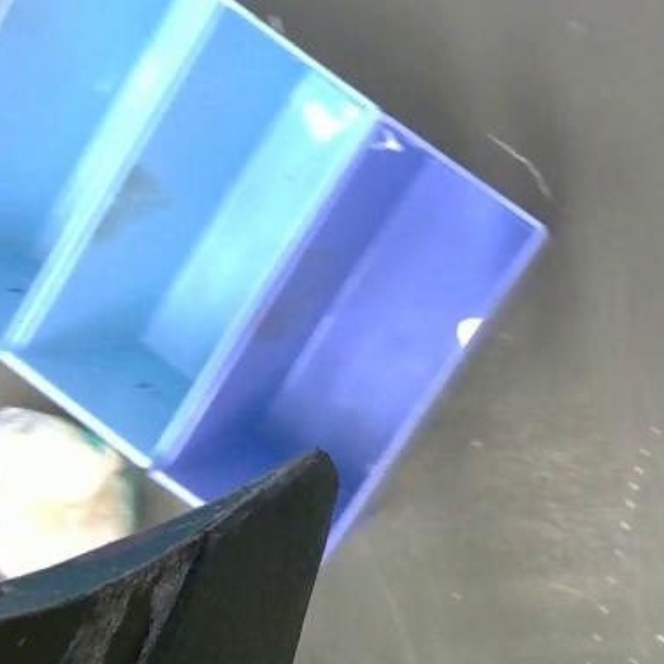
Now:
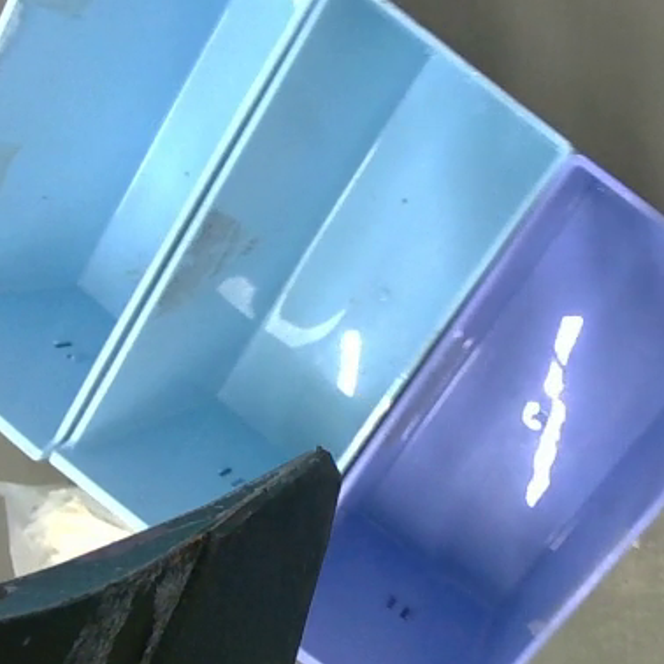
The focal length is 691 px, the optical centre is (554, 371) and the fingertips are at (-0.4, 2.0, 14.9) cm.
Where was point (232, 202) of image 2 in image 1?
[151, 163]
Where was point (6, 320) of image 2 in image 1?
out of view
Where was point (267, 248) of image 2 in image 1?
[182, 209]
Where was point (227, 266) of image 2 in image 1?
[149, 215]
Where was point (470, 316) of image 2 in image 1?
[316, 236]
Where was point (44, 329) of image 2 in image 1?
[0, 276]
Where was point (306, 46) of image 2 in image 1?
[203, 52]
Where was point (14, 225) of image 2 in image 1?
out of view
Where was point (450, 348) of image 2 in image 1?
[300, 265]
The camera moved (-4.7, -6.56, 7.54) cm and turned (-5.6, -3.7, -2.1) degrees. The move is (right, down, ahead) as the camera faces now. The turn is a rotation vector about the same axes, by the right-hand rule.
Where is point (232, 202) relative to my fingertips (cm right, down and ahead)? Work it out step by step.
Same point in image 1: (151, 163)
Lens distortion: small
Without the rotation = (151, 163) rotated by (5.6, 3.7, 2.1) degrees = (205, 82)
Parallax in y = 82 - 202 = -120 px
Pixels from centre = 82 - 371 = -289 px
Depth = (focal length * move down - pixels from centre * move ahead) / parallax = (691 * (-6.56) - (-289) * 7.54) / (-120) = (-4532.96 - (-2179.06)) / (-120) = -2353.9 / (-120) = 19.6 cm
Right of the camera = (x - centre x) * depth / focal length = (232 - 554) * 19.6 / 691 = -9.1 cm
Down from the camera = (y - centre y) * depth / focal length = (202 - 371) * 19.6 / 691 = -4.8 cm
From the fingertips = (right, down, depth) - fingertips = (-9.1, -4.8, 19.6) - (-0.4, 2.0, 14.9) = (-8.7, -6.8, 4.7) cm
Between the fingers? no
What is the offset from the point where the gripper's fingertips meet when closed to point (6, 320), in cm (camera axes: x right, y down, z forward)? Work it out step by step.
Same point in image 1: out of view, so can't triangulate
Depth by eye ~ 23.1 cm
Right of the camera ~ -18.6 cm
Down from the camera ~ -1.7 cm
From the fingertips = (right, down, depth) - fingertips = (-18.6, -1.7, 23.1) - (-0.4, 2.0, 14.9) = (-18.2, -3.7, 8.2) cm
Between the fingers? no
